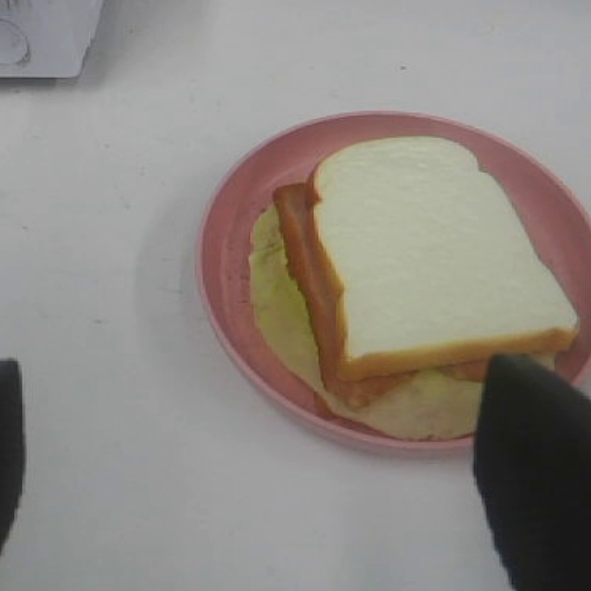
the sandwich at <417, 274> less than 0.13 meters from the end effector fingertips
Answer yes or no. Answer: no
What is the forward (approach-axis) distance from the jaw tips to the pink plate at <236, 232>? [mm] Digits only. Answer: 300
